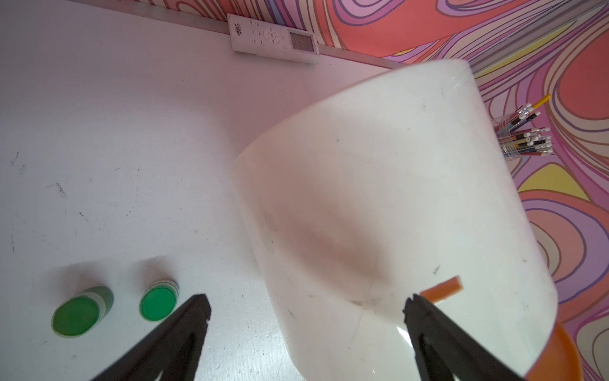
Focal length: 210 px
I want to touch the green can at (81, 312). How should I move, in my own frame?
Move 20.7 centimeters to the left, 9.6 centimeters down and 6.4 centimeters forward.
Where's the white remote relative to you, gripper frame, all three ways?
Move 6.8 centimeters to the left, 13.3 centimeters up and 34.0 centimeters forward.
